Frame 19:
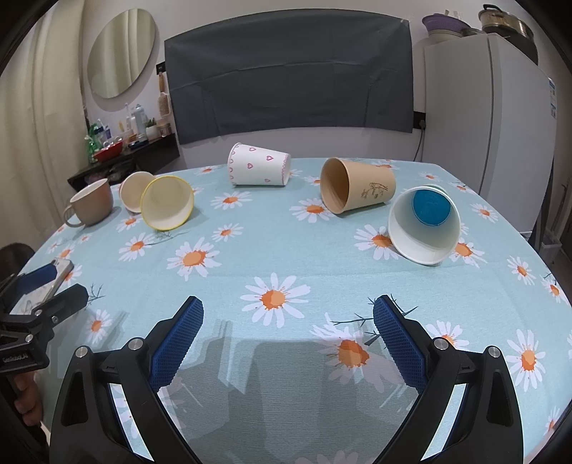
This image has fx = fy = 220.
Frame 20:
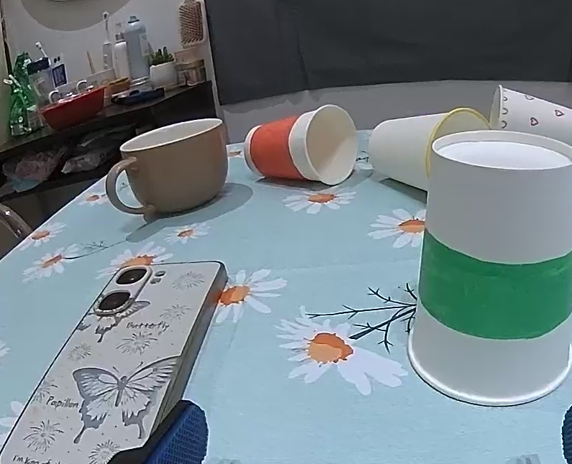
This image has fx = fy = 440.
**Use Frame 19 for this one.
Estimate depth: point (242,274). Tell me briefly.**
From the lens, point (242,274) is about 19.9 cm away.

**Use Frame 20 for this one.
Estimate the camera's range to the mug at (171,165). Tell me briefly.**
The depth of the mug at (171,165) is 37.0 cm.

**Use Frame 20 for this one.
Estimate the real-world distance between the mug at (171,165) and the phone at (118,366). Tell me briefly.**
The mug at (171,165) and the phone at (118,366) are 21.3 cm apart.

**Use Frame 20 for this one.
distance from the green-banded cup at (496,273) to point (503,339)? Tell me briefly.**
The estimated distance from point (503,339) to the green-banded cup at (496,273) is 2.7 cm.

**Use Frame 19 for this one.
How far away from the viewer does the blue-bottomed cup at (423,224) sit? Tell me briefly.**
The blue-bottomed cup at (423,224) lies at roughly 22.7 cm from the camera.

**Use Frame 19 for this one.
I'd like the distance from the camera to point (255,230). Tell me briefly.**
Seen from the camera, point (255,230) lies at a depth of 25.7 cm.

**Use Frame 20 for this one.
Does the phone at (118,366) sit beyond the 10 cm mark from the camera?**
Yes.

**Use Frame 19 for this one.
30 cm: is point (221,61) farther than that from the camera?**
Yes.

